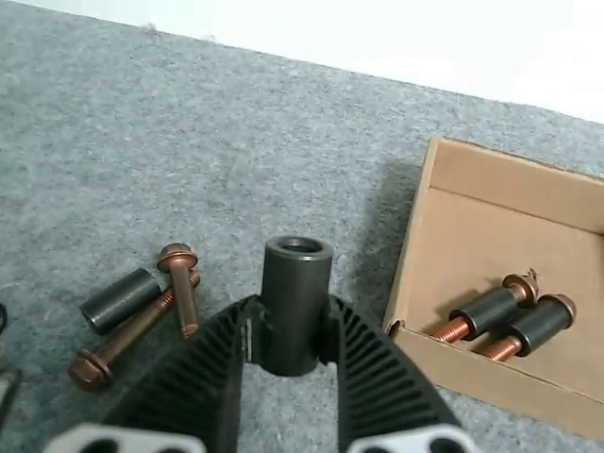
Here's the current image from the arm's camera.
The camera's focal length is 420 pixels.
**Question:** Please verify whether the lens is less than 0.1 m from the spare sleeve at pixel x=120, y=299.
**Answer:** nope

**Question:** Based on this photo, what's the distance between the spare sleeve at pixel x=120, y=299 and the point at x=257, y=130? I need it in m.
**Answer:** 0.178 m

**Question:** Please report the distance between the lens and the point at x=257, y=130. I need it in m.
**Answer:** 0.334 m

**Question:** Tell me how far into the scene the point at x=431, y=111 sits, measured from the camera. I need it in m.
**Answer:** 0.387 m

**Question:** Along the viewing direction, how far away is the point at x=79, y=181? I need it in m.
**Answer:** 0.272 m

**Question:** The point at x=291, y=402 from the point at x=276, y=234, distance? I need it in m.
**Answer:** 0.102 m

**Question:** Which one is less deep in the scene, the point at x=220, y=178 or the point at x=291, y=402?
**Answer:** the point at x=291, y=402

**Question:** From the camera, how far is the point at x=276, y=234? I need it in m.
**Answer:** 0.261 m

